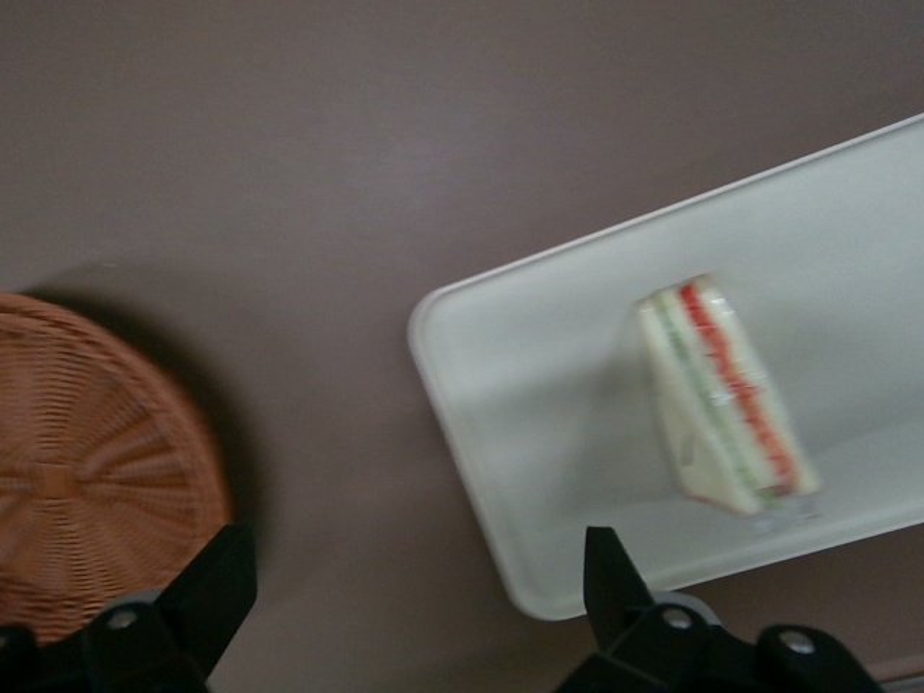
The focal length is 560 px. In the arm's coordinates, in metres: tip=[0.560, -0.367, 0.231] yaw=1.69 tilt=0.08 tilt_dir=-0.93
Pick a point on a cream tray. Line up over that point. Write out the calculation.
Cream tray: pixel (547, 376)
Going straight down, the gripper lands at: (469, 362)
Offset right in the image ≈ 0.054 m
Offset up in the image ≈ -0.010 m
Image right, in the arm's axes = (cos(yaw), sin(yaw)) = (cos(1.69), sin(1.69)) = (-0.119, 0.993)
Image up, in the arm's axes = (-sin(yaw), cos(yaw)) = (-0.993, -0.119)
Move = offset right × image right + offset up × image up = 0.054 × (-0.119, 0.993) + (-0.010) × (-0.993, -0.119) = (0.004, 0.055) m
Goal = tip + move = (0.560, -0.367) + (0.004, 0.055) = (0.564, -0.312) m
Length of the move = √(0.004² + 0.055²) = 0.055 m
Lined up already (within 0.02 m)? 0.055 ≥ 0.02, so no
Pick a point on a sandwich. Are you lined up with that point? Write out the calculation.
Sandwich: pixel (722, 397)
Going straight down, the gripper lands at: (469, 362)
Offset right in the image ≈ 0.147 m
Offset up in the image ≈ -0.006 m
Image right, in the arm's axes = (cos(yaw), sin(yaw)) = (cos(1.69), sin(1.69)) = (-0.119, 0.993)
Image up, in the arm's axes = (-sin(yaw), cos(yaw)) = (-0.993, -0.119)
Move = offset right × image right + offset up × image up = 0.147 × (-0.119, 0.993) + (-0.006) × (-0.993, -0.119) = (-0.012, 0.147) m
Goal = tip + move = (0.560, -0.367) + (-0.012, 0.147) = (0.548, -0.220) m
Length of the move = √((-0.012)² + 0.147²) = 0.147 m
Lined up (within 0.02 m)? 0.147 ≥ 0.02, so no
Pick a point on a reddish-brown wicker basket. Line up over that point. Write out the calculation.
Reddish-brown wicker basket: pixel (87, 477)
Going straight down, the gripper lands at: (469, 362)
Offset right in the image ≈ -0.283 m
Offset up in the image ≈ -0.085 m
Image right, in the arm's axes = (cos(yaw), sin(yaw)) = (cos(1.69), sin(1.69)) = (-0.119, 0.993)
Image up, in the arm's axes = (-sin(yaw), cos(yaw)) = (-0.993, -0.119)
Move = offset right × image right + offset up × image up = -0.283 × (-0.119, 0.993) + (-0.085) × (-0.993, -0.119) = (0.118, -0.271) m
Goal = tip + move = (0.560, -0.367) + (0.118, -0.271) = (0.678, -0.638) m
Length of the move = √(0.118² + (-0.271)²) = 0.296 m
Lined up already (within 0.02 m)? 0.296 ≥ 0.02, so no
